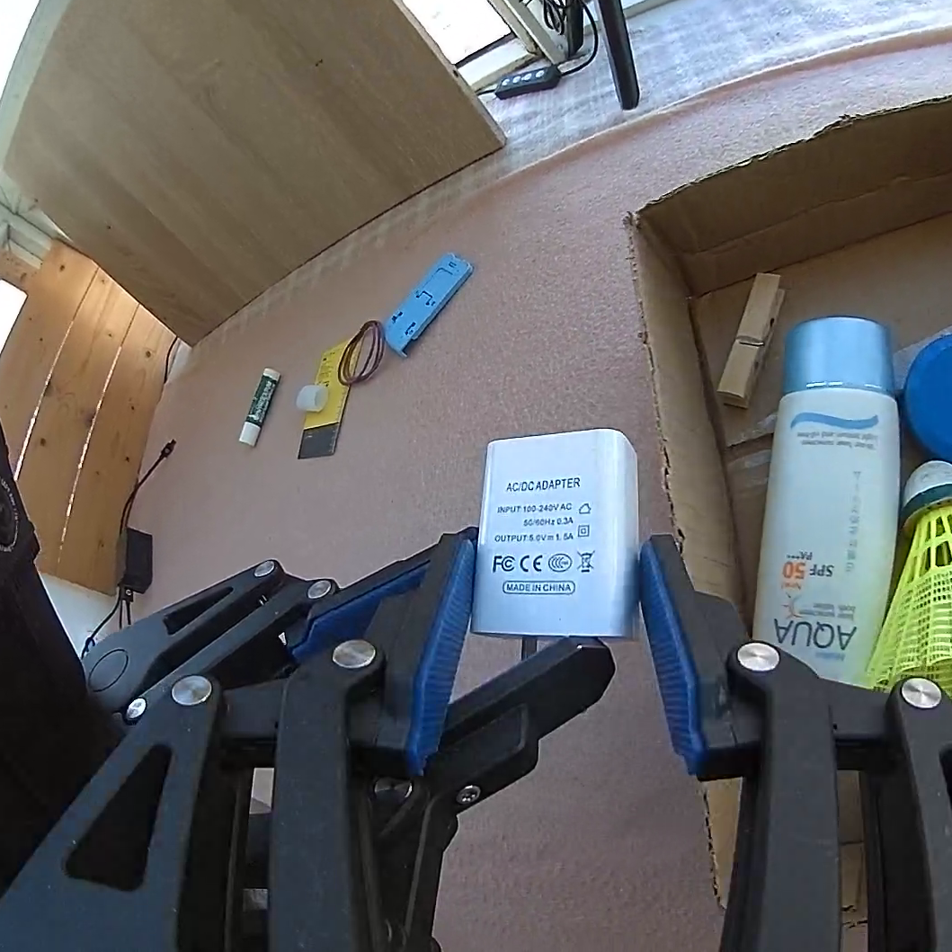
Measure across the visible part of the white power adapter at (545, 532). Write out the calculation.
Actual span ≈ 3.6 cm
Edges: (478, 529), (640, 537)
Span in pixels = √((640 − 478)² + (537 − 529)²) = 162 px
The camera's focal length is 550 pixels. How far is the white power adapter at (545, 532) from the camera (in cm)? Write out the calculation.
Distance from the camera = focal length × actual span / span in pixels = 550 × 3.6 / 162 = 12.2 cm
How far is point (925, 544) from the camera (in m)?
0.142
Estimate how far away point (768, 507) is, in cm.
17.9
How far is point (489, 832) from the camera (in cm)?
20.1
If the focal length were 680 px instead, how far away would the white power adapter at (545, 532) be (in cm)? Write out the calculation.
Distance from the camera = focal length × actual span / span in pixels = 680 × 3.6 / 162 = 15.1 cm
